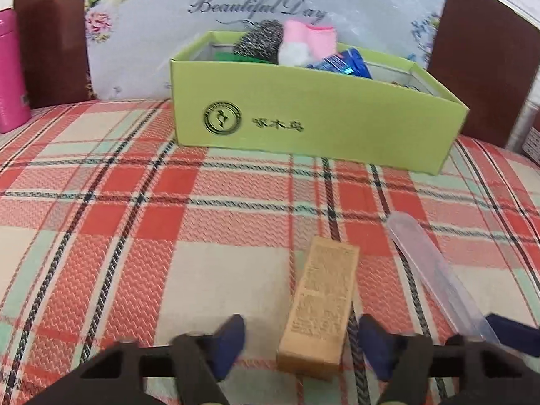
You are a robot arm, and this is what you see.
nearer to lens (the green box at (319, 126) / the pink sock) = green box
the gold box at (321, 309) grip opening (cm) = 3
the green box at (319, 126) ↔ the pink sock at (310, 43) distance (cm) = 14
